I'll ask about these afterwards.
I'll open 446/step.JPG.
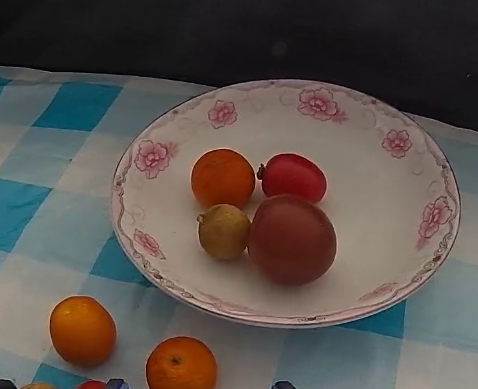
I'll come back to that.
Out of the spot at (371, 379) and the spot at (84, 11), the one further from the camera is the spot at (84, 11).
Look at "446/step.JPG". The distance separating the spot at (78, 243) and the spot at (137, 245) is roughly 0.059 m.
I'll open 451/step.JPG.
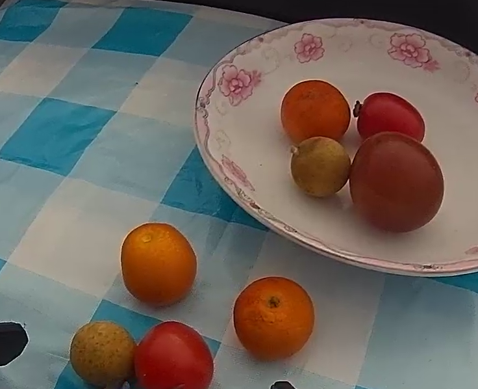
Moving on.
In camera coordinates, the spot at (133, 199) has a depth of 0.233 m.
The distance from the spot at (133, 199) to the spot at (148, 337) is 0.087 m.
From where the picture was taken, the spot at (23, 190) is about 0.239 m away.
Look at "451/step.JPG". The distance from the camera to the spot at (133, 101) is 0.283 m.
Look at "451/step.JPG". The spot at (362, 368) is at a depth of 0.173 m.
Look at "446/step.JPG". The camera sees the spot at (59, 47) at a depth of 0.380 m.
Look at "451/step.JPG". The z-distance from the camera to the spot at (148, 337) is 0.164 m.
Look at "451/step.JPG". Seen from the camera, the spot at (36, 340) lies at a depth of 0.183 m.
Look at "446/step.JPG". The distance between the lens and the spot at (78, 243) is 0.264 m.
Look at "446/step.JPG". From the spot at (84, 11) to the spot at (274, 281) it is 0.264 m.
